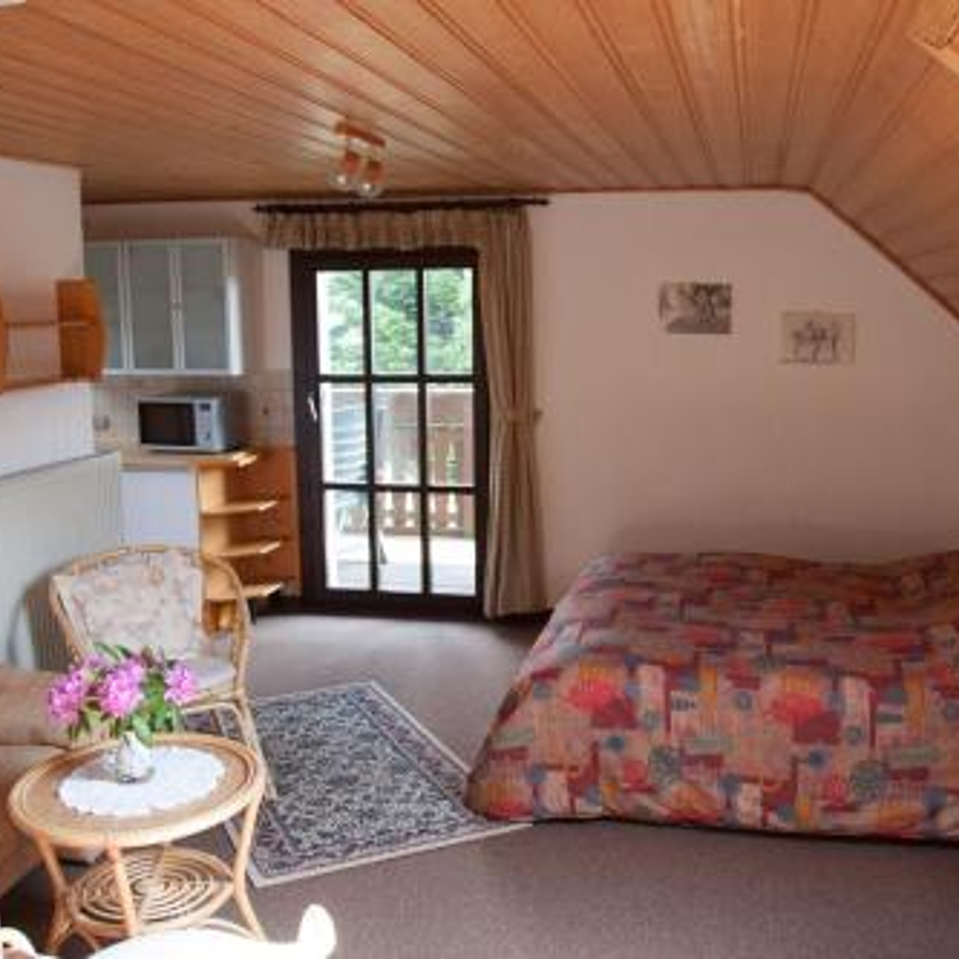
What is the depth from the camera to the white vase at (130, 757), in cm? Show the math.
Edges: (131, 731), (131, 783)
True size across the line of sight: about 13.0 cm
Size in the image = 783 - 731 = 52 px
Focal length: about 1120 px
Distance = focal length * true size / size in the image = 1120 * 13.0 / 52 = 280.0 cm
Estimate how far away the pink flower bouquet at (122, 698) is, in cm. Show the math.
Edges: (47, 692), (199, 692)
True size across the line of sight: about 37.2 cm
Size in the image = 199 - 47 = 152 px
Distance = focal length * true size / size in the image = 1120 * 37.2 / 152 = 274.1 cm
